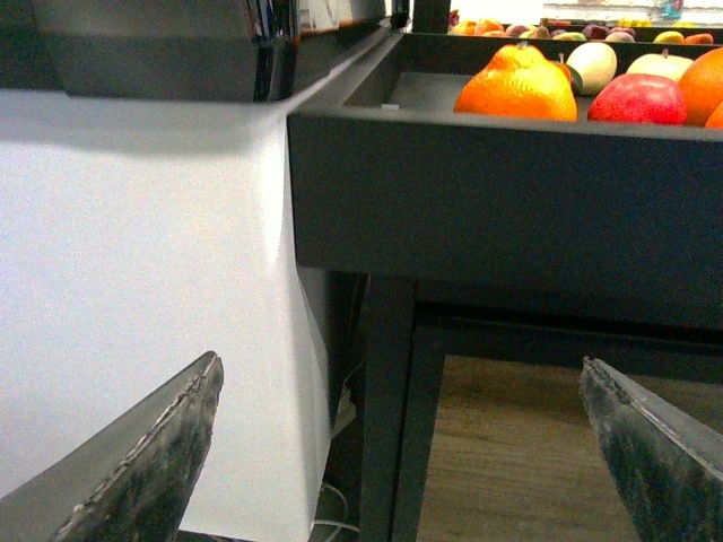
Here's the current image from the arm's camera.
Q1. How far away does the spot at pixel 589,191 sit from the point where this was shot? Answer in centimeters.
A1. 22.7 cm

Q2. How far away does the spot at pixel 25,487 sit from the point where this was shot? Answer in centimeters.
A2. 6.1 cm

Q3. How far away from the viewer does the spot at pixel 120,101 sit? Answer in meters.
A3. 0.201 m

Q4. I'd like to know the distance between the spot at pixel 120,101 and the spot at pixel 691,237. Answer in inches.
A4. 11.4 in

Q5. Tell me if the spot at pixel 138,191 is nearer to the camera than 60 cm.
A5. yes

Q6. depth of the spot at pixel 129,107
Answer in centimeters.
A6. 20.3 cm

